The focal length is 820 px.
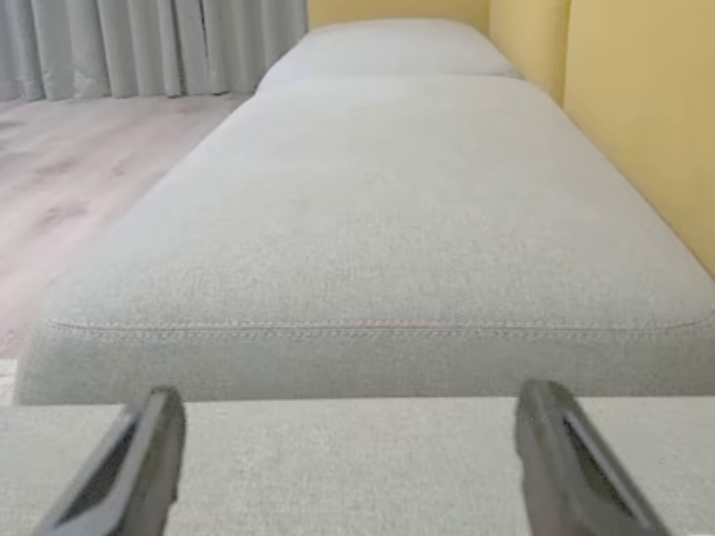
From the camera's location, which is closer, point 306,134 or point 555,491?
point 555,491

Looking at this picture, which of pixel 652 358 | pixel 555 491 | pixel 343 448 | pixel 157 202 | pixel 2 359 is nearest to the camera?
pixel 555 491

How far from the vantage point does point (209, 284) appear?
0.625 meters

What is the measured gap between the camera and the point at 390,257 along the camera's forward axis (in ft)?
2.116

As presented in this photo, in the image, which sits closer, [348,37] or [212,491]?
[212,491]

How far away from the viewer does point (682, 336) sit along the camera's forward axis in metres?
0.586

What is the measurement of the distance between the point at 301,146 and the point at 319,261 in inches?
13.75

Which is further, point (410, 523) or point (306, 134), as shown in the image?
point (306, 134)

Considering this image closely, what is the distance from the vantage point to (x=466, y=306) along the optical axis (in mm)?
593

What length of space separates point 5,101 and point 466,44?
2.528 meters

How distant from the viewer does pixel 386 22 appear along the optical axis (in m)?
2.589

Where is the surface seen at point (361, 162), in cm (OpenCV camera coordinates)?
(0.4, -11.0, 87.9)

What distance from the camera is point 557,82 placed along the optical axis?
5.235 feet

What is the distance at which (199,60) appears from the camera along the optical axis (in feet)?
12.096

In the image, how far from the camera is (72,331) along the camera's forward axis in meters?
0.609

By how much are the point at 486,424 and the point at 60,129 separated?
3.013 meters

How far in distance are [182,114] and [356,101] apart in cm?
215.9

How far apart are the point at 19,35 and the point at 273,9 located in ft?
3.721

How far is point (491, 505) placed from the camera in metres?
0.313

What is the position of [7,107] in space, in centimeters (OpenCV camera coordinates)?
(-151.1, -69.0, 358.1)

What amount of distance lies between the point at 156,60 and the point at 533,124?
2917mm

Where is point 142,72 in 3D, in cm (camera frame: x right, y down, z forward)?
(-95.1, -86.0, 370.5)

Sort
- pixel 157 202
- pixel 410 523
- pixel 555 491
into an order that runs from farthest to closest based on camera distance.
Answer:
pixel 157 202, pixel 410 523, pixel 555 491
